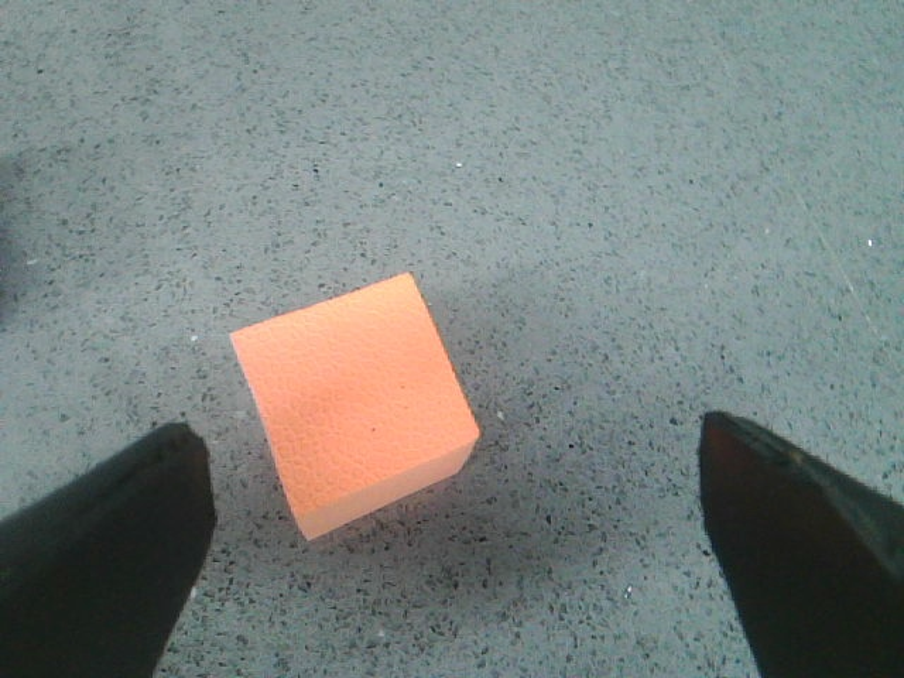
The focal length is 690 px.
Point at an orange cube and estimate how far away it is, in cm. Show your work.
Location: (362, 406)
Edges: (267, 437), (449, 364)
Size in pixels = sqrt((449 - 267)^2 + (437 - 364)^2) = 196 px
Actual size ≈ 5.8 cm
Distance = focal length * actual size / size in pixels = 690 * 5.8 / 196 = 20.4 cm
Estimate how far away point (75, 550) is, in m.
0.068
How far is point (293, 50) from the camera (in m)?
0.334
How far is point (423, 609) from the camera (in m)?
0.243
